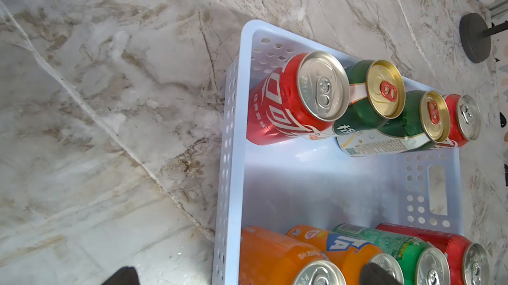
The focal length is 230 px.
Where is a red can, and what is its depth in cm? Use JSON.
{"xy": [299, 100], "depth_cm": 17.5}
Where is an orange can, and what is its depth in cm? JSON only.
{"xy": [292, 283], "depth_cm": 15.6}
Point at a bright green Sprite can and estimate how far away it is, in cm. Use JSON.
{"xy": [421, 259], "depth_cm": 21.5}
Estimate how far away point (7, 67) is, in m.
0.189
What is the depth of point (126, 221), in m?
0.215
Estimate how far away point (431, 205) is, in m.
0.368
